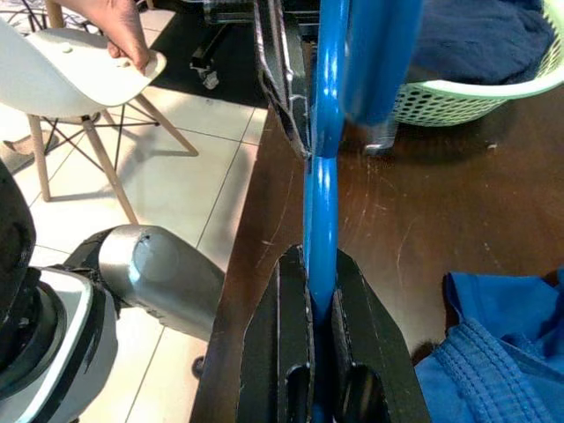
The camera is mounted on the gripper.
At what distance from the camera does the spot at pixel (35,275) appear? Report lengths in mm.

approx. 232 millimeters

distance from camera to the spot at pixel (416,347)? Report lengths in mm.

approx. 277 millimeters

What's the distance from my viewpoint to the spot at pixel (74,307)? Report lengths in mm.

approx. 272 millimeters

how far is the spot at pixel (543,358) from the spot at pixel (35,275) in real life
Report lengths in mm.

approx. 342 millimeters

